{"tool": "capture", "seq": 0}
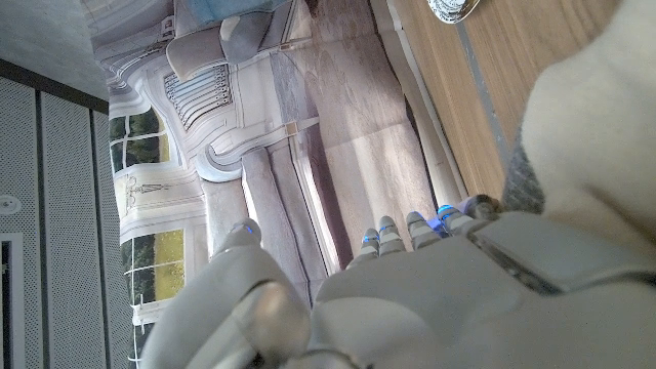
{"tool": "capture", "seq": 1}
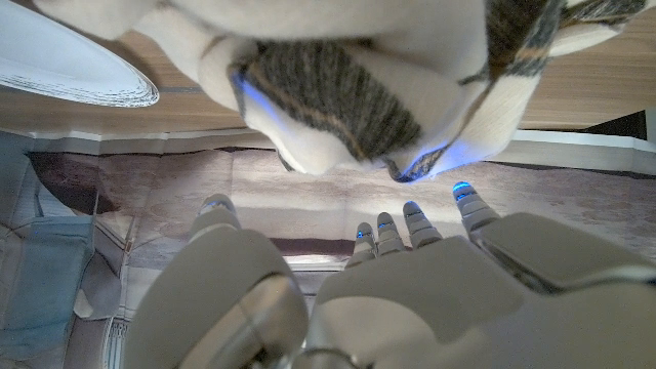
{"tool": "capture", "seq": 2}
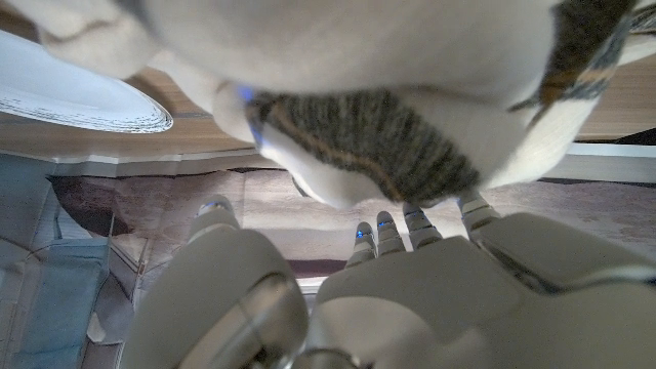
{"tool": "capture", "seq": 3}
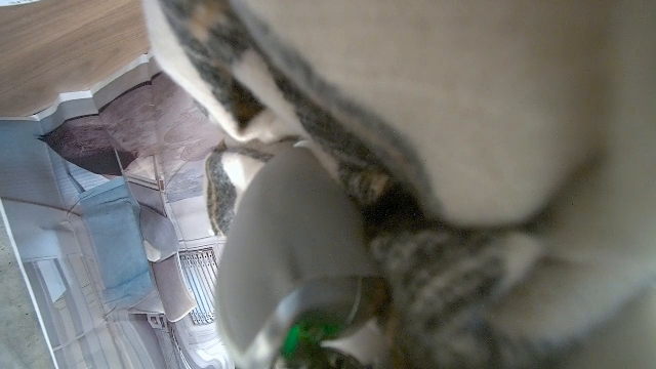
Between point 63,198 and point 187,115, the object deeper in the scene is point 63,198.
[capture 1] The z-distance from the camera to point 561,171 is 15.8 inches.
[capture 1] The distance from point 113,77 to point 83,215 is 20.9 inches.
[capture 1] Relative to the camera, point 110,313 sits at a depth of 19.7 inches.
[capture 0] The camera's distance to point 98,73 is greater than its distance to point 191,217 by 21.6 inches.
